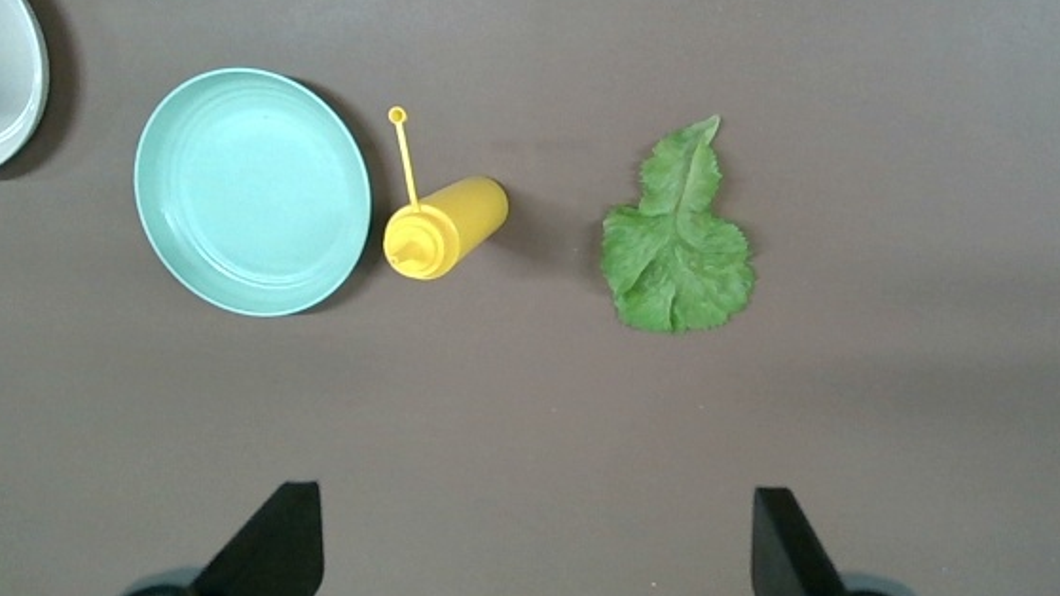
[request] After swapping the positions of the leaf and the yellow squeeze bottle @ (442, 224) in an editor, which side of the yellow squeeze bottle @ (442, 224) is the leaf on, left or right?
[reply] left
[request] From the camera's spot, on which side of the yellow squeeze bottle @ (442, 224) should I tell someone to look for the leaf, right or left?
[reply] right
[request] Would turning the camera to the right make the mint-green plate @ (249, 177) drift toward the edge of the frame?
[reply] yes
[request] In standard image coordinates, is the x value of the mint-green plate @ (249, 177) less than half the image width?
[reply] yes
